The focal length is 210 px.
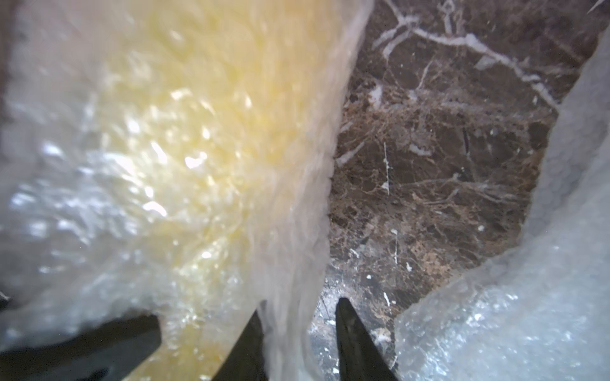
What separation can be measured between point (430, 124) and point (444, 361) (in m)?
0.160

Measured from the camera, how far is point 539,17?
14.0cm

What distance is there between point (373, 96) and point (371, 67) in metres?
0.018

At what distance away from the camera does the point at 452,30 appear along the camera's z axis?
0.469ft

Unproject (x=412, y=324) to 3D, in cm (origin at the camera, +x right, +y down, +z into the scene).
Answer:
(8.0, 9.3, 15.8)

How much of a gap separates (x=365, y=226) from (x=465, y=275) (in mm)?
80

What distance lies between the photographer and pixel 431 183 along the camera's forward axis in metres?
0.151

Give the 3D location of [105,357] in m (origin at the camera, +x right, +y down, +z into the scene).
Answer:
(-0.059, 0.047, 0.064)

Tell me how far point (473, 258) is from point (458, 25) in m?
0.150

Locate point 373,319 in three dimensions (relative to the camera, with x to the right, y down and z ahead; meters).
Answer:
(0.052, 0.091, 0.160)

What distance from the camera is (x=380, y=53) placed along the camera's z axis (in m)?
0.146

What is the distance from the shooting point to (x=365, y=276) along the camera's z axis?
0.158 m

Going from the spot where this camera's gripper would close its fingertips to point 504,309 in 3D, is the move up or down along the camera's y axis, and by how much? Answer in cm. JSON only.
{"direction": "down", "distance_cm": 2.8}

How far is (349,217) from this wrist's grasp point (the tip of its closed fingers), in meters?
0.075

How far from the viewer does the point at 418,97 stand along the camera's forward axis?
14.7 centimetres

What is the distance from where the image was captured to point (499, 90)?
145 millimetres

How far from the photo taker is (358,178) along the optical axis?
0.152 metres

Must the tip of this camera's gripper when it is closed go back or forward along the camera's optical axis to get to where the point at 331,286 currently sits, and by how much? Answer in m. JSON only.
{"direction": "forward", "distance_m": 0.064}

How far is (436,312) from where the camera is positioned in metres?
0.156

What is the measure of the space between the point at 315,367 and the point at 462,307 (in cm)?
11.5

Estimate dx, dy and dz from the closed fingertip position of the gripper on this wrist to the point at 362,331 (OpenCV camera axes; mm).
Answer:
(19, -5, -22)

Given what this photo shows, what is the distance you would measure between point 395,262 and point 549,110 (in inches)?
5.56
